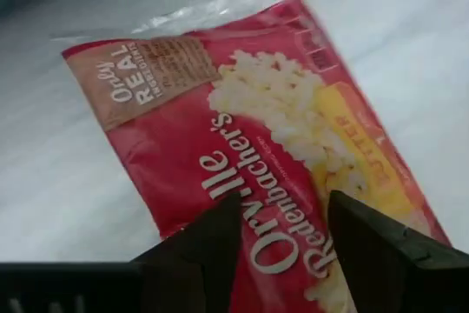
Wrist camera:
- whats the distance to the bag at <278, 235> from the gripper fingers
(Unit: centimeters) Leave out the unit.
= 1.2
